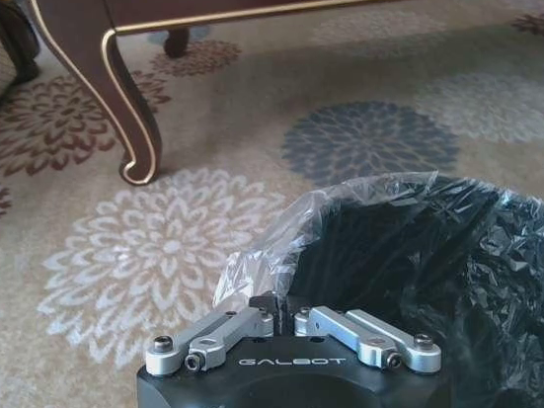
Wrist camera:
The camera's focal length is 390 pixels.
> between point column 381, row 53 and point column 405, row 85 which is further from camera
point column 381, row 53
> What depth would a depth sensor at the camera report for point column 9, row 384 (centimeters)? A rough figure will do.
52 cm
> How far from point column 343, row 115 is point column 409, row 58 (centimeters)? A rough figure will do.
38 cm
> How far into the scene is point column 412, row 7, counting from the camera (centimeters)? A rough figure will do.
150 cm
